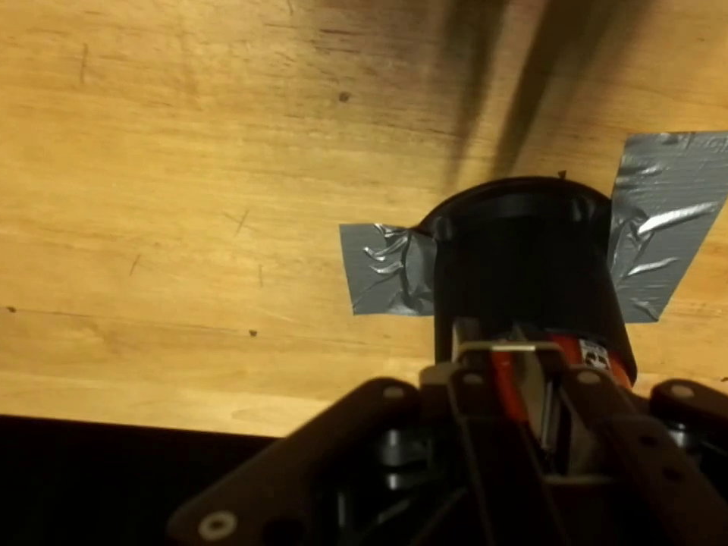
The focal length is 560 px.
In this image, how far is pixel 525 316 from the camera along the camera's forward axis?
7.90 inches

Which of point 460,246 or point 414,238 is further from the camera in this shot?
point 414,238

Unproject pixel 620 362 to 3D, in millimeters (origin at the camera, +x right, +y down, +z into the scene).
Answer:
(96, 34, 203)

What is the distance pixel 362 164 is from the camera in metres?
0.228

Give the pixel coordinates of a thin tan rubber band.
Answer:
[508,347]

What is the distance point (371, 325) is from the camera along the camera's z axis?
1.058 feet

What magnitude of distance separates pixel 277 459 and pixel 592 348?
0.138 meters

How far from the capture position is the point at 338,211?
25.1 cm

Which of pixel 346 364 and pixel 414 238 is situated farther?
pixel 346 364

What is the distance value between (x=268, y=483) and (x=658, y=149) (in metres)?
0.197

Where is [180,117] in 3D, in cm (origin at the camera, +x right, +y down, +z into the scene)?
(-6.9, -5.9, 21.7)

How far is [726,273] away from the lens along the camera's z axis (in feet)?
0.875

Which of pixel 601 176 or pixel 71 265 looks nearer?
pixel 601 176

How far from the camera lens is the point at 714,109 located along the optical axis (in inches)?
7.78

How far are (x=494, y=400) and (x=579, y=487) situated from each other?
0.027 m

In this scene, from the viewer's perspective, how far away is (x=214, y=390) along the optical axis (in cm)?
40.0

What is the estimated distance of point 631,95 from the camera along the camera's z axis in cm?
19.6

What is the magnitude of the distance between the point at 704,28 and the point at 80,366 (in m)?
0.390
